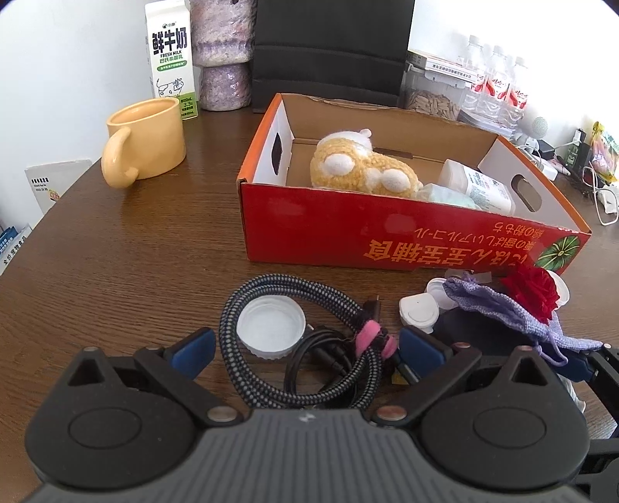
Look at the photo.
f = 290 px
further back: the white cap at pixel (271,324) or the plush toy at pixel (344,163):
the plush toy
the white cap at pixel (271,324) breadth:
3.6 centimetres
the pink strap at pixel (370,329) z distance from camera:
14.5 centimetres
